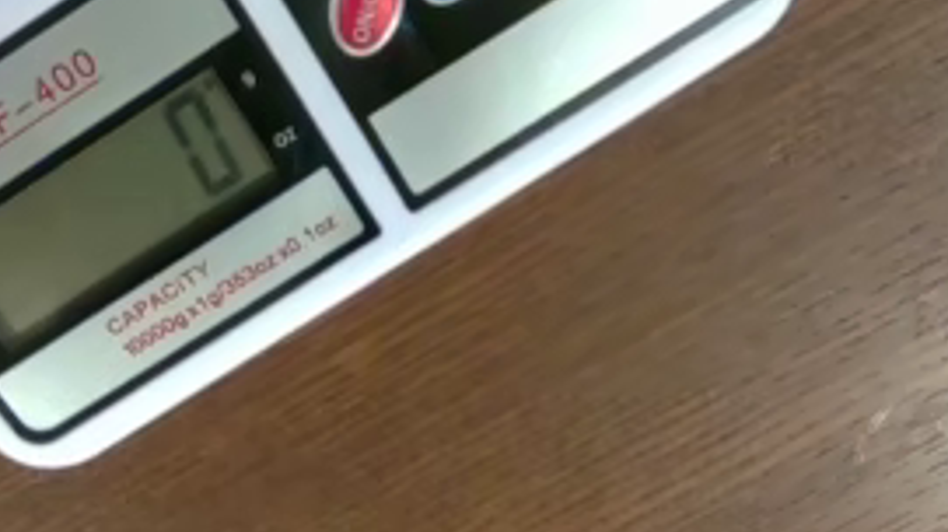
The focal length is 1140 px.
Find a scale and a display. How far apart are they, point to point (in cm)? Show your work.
Scale: pixel (148, 1), depth ~ 16.8 cm
Display: pixel (176, 169), depth ~ 17.7 cm
Gap in the image plane ~ 2.4 cm
Depth gap = 17.7 - 16.8 = 0.9 cm
Distance = sqrt(gap in the image plane**2 + depth gap**2) = sqrt(2.4**2 + 0.9**2) = 2.6 cm
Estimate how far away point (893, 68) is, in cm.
19.7
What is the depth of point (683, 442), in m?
0.212
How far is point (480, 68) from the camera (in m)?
0.177
